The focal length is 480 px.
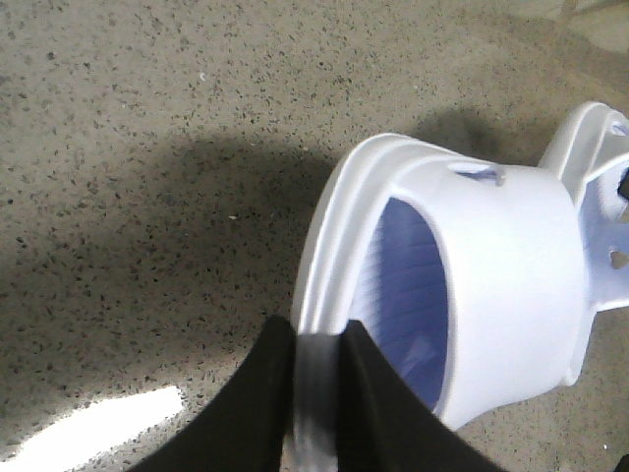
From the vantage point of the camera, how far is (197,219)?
0.23 m

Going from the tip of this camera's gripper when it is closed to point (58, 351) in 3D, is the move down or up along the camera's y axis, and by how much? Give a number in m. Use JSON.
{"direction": "down", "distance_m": 0.019}

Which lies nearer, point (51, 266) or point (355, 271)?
point (355, 271)

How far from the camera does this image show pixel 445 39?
401 millimetres

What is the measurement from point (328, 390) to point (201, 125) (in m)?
0.17

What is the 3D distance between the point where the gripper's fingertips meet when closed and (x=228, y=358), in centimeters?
12.8

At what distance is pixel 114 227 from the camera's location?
21.0 centimetres

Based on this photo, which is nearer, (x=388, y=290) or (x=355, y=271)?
(x=355, y=271)

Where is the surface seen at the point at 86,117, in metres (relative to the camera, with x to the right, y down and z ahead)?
(-0.099, -0.043, 0.211)

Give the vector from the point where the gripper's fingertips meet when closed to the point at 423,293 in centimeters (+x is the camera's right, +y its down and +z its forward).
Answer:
(3.2, -1.0, 2.6)

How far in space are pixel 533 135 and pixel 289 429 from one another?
1.445 feet

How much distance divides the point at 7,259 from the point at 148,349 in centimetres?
6.6

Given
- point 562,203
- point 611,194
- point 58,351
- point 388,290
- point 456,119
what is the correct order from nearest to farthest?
point 388,290
point 562,203
point 58,351
point 611,194
point 456,119

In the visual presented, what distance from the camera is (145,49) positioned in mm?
234

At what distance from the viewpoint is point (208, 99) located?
25.0 cm

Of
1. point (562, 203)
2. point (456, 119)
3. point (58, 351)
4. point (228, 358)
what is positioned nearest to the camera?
point (562, 203)

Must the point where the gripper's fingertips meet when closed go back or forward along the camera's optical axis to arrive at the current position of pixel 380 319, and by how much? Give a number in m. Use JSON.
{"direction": "forward", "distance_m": 0.025}

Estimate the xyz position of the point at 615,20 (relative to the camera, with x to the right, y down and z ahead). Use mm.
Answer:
(424, -276, 688)

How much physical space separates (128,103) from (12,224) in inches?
2.85

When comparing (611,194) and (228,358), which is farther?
(611,194)

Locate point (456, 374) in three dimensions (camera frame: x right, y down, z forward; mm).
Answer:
(38, 43, 132)

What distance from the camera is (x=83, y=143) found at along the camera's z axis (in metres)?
0.21

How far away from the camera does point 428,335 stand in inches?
5.62

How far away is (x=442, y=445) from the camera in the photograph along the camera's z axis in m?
0.07

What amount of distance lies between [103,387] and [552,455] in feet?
1.18

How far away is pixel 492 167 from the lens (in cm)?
15.7

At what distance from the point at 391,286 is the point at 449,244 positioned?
0.02 m
